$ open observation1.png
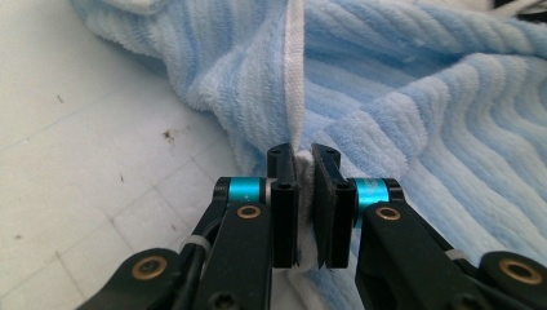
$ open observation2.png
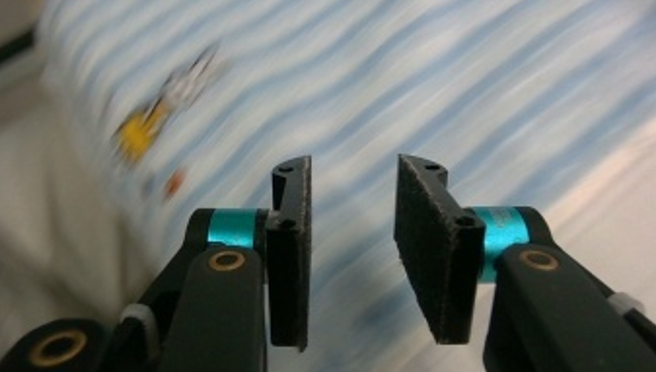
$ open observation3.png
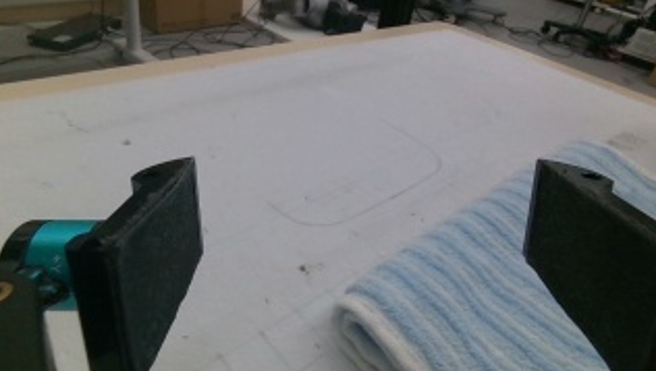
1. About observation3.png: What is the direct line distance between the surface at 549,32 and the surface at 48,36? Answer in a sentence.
Going straight from the surface at 549,32 to the surface at 48,36 covers 335.5cm.
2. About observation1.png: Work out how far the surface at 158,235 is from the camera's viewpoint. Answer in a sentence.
The estimated depth of the surface at 158,235 from the camera is 10.8cm.
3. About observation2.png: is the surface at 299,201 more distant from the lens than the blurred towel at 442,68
No
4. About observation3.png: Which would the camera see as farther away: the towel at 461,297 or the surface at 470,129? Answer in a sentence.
Checking the towel at 461,297 against the surface at 470,129, the farther from the camera turns out to be the surface at 470,129.
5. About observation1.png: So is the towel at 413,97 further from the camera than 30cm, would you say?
No
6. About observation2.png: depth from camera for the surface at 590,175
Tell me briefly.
The depth of the surface at 590,175 is 13.7cm.
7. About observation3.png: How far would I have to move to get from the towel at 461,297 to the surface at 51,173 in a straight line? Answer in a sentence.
Going straight from the towel at 461,297 to the surface at 51,173 covers 23.9cm.
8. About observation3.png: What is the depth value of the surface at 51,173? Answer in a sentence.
The distance between the lens and the surface at 51,173 is 26.0cm.
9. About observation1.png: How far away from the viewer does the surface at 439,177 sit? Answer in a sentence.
From where the picture was taken, the surface at 439,177 is about 11.6cm away.
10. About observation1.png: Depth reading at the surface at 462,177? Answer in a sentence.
The estimated depth of the surface at 462,177 from the camera is 11.7cm.
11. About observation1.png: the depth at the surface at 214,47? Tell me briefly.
The surface at 214,47 appears at a camera distance of 12.8cm.
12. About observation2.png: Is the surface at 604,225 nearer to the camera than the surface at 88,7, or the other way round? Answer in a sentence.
Comparing how far the surface at 88,7 and the surface at 604,225 are from the camera, the nearer is the surface at 604,225.
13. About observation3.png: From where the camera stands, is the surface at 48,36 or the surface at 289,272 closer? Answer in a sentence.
Of the surface at 48,36 and the surface at 289,272, the one in front from the camera's view is the surface at 289,272.
